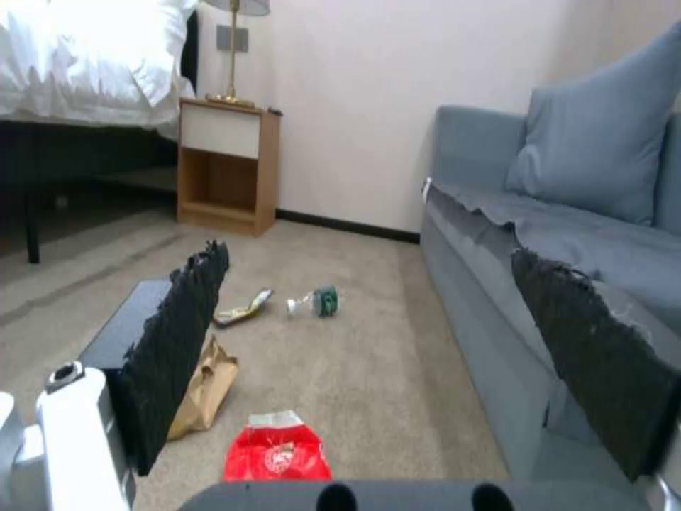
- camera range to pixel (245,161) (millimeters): 1871
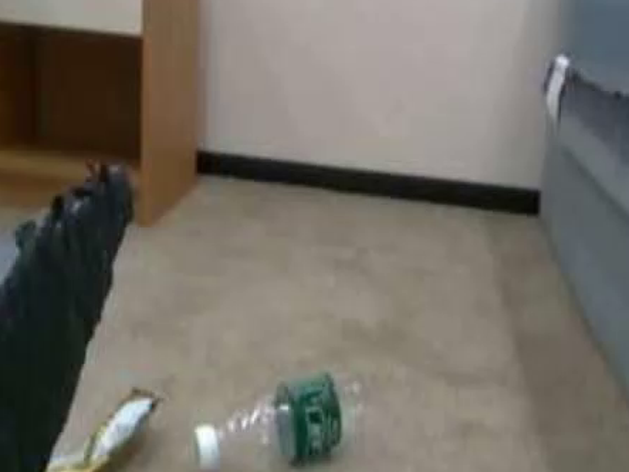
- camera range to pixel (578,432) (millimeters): 831
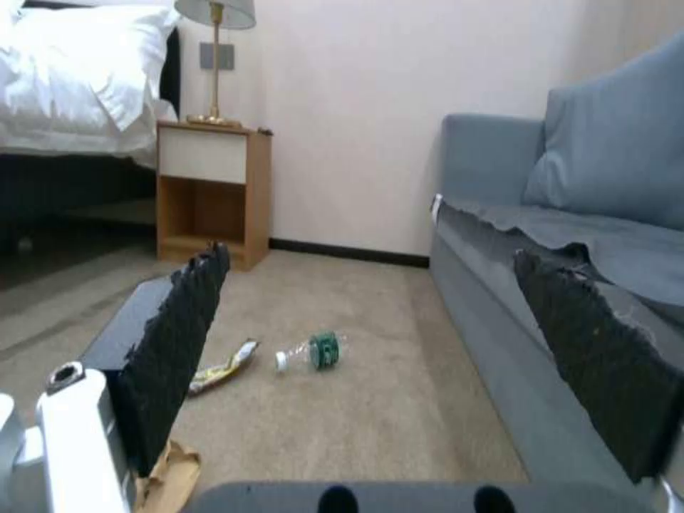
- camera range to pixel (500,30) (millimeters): 1617
